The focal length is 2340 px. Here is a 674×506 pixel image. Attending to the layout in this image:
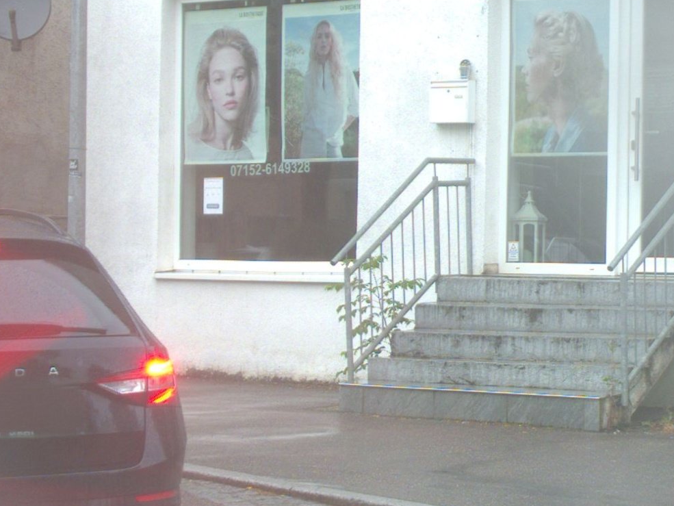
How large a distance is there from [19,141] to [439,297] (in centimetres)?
689

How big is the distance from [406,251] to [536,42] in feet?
6.23

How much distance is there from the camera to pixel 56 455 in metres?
8.41

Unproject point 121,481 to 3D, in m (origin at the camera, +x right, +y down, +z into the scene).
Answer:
(-0.77, 0.81, 8.47)

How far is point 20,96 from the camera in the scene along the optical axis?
23.1 m

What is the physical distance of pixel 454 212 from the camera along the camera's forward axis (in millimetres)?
17689

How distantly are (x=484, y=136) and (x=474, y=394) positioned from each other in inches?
110

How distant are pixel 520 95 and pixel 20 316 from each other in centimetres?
984

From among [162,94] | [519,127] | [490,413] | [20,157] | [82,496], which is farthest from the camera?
[20,157]

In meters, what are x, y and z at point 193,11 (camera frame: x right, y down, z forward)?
(-1.20, -2.01, 19.82)

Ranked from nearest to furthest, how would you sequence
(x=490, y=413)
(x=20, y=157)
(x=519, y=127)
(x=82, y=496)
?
(x=82, y=496), (x=490, y=413), (x=519, y=127), (x=20, y=157)

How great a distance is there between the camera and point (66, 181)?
23.7m

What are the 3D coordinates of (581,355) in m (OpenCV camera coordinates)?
(1.65, 0.69, 15.80)

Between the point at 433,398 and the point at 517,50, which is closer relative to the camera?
the point at 433,398

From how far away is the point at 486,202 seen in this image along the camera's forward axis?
57.9 ft

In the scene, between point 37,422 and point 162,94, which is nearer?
point 37,422

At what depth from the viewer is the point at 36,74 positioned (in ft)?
76.6

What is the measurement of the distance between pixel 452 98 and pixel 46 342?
9794 mm

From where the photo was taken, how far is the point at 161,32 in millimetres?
19874

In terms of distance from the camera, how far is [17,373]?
822 centimetres

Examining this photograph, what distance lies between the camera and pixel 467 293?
1711cm

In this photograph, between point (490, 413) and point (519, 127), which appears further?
point (519, 127)

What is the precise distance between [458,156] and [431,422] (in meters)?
2.83
